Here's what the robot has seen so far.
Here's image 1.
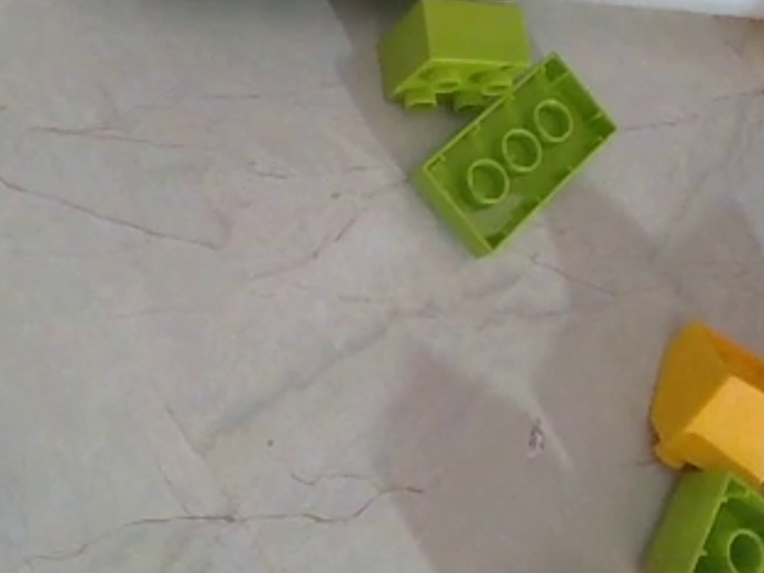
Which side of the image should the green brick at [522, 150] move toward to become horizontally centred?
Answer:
left
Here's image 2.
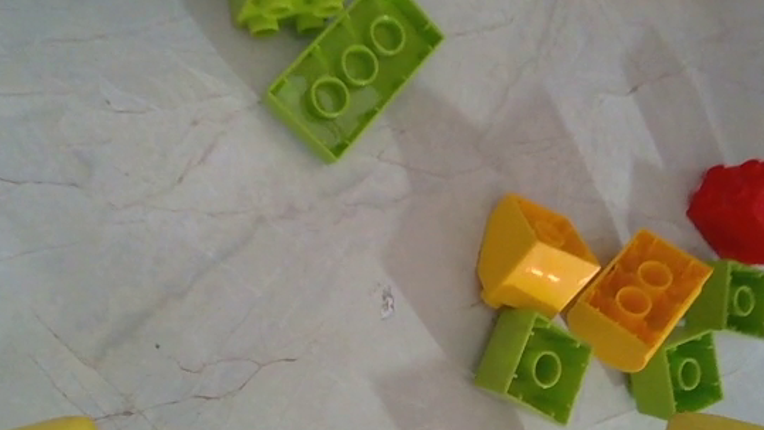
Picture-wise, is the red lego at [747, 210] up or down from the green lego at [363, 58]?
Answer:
down
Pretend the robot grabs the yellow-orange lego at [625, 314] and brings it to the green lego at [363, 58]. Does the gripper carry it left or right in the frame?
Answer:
left
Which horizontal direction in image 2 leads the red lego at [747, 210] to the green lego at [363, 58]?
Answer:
left
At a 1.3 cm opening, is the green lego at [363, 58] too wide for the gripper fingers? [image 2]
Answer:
yes
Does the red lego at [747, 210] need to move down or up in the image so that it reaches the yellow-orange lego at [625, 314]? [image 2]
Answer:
down
